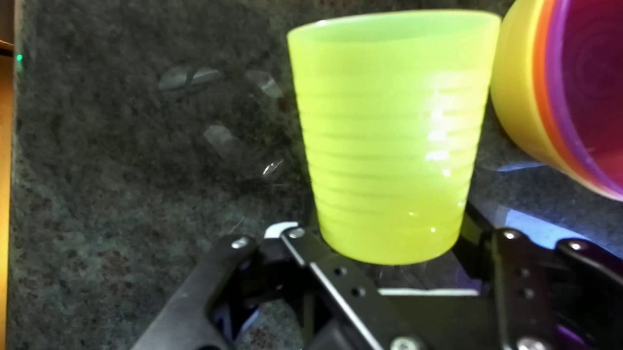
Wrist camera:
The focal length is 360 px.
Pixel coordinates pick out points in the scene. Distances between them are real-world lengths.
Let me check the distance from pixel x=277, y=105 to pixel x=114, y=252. From pixel x=277, y=105 to pixel x=114, y=252 it is 108 millimeters.
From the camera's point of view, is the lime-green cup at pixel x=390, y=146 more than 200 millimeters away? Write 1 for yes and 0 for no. 0
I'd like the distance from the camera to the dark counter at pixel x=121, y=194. The distance from the camera to the dark counter at pixel x=121, y=194 is 171 millimeters.
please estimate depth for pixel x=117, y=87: The depth at pixel x=117, y=87 is 164 millimeters.
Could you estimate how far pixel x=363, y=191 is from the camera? The range from the camera to pixel x=363, y=191 is 117 millimeters.
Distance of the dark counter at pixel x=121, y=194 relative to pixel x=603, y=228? Pixel x=603, y=228 and the dark counter at pixel x=121, y=194 sit about 259 millimeters from each other.
